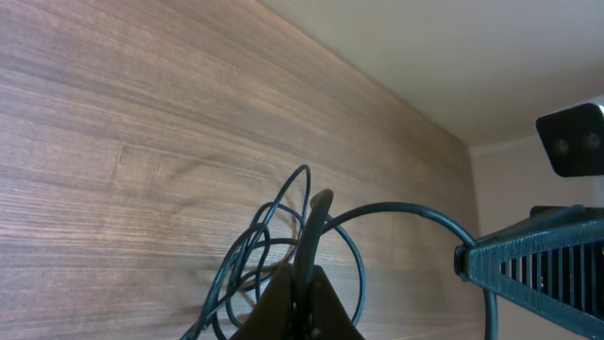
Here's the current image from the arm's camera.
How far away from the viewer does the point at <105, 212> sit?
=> roughly 28.3 cm
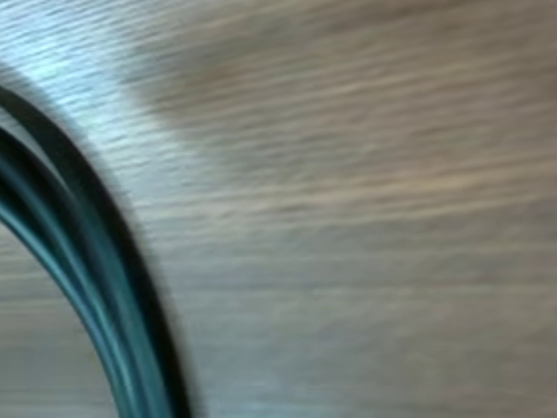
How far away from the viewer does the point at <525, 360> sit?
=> roughly 18.4 cm
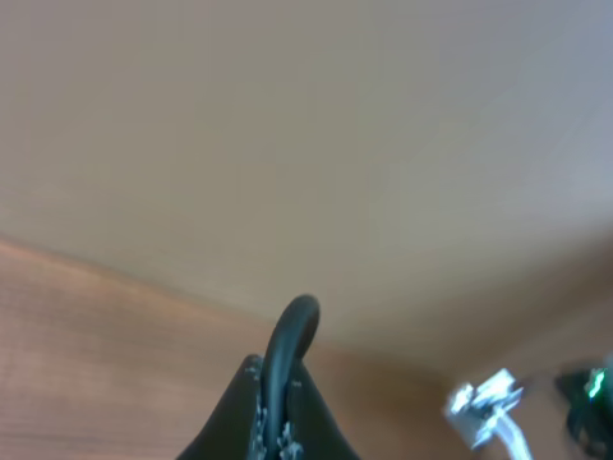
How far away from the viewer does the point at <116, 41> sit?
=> roughly 37.9 cm
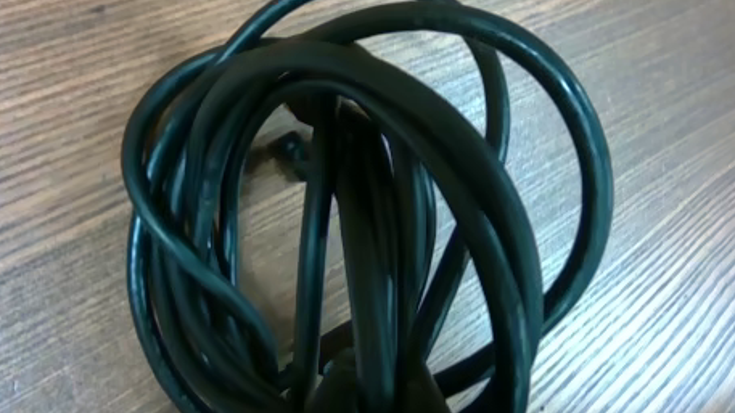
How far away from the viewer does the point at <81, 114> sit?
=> roughly 14.8 cm
